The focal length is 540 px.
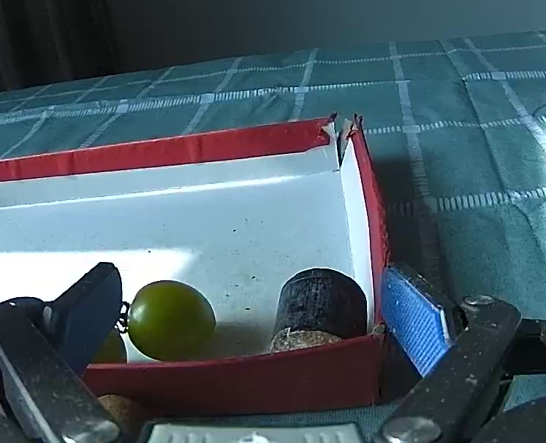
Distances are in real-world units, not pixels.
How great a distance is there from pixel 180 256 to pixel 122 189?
89 millimetres

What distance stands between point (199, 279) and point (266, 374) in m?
0.101

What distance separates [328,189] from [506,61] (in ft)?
0.946

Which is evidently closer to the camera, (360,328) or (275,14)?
(360,328)

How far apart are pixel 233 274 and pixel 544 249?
15.0 centimetres

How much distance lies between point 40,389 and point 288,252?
0.690 ft

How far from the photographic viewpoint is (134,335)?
202mm

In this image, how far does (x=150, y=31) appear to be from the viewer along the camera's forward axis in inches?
51.26

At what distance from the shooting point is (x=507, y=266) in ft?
0.768

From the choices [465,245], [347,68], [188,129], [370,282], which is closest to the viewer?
[370,282]

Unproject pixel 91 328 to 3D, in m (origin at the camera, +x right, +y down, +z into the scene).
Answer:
(-0.037, 0.023, 0.106)

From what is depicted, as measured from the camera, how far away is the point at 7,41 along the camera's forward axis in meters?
1.011

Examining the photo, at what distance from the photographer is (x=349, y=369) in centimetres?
17.4

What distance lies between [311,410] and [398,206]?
0.471ft

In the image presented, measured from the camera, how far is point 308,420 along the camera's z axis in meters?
0.183

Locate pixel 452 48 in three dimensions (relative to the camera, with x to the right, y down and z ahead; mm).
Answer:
(197, -183, 550)

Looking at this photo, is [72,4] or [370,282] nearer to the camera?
[370,282]

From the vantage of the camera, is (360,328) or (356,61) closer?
(360,328)

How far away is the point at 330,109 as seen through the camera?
441 millimetres

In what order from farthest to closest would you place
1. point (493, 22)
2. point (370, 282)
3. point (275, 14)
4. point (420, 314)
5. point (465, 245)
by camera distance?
1. point (275, 14)
2. point (493, 22)
3. point (465, 245)
4. point (370, 282)
5. point (420, 314)

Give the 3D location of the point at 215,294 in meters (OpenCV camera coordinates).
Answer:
(-0.026, 0.035, 0.254)

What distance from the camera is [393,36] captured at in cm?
108.0

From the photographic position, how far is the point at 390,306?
0.396 feet
